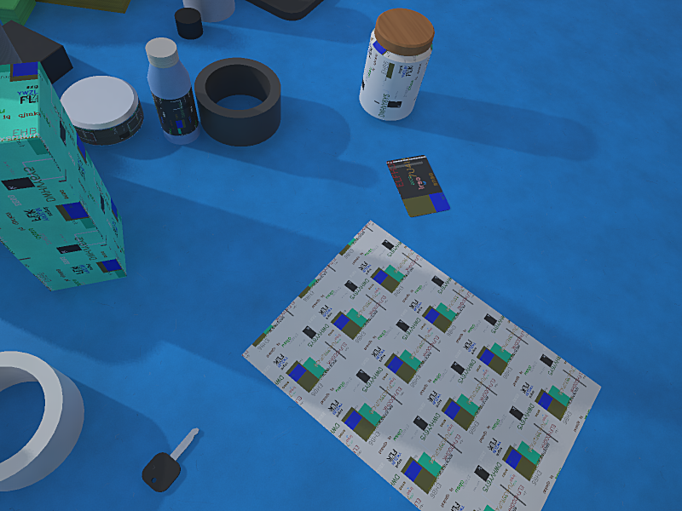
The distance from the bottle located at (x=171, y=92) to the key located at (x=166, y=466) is 366 mm.
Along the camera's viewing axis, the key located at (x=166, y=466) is 402 mm out.
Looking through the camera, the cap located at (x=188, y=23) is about 640 mm away.
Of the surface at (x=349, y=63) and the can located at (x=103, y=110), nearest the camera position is the can located at (x=103, y=110).
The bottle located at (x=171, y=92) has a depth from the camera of 502 mm.
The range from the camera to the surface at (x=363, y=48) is 694 mm.
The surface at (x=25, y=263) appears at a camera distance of 416 mm.
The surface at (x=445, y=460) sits 433 mm from the camera.
